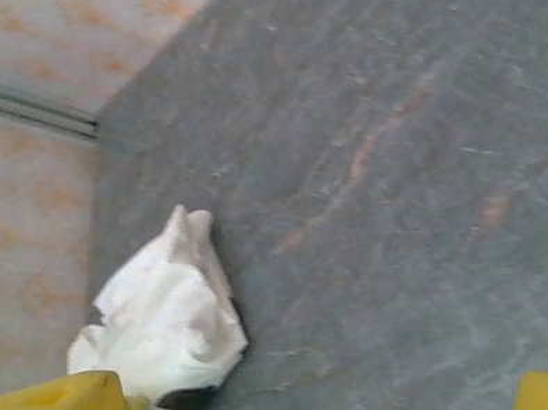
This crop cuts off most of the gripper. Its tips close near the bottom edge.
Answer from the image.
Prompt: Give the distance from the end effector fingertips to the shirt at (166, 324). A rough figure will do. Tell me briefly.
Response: 14 inches from the fingertips.

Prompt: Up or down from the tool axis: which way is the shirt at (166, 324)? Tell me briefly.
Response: It's down.

